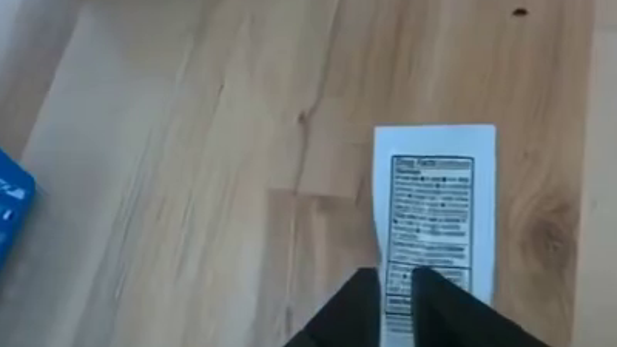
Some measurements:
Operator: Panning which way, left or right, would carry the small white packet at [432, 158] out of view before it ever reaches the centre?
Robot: left
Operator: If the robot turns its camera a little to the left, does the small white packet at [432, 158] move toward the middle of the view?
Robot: no
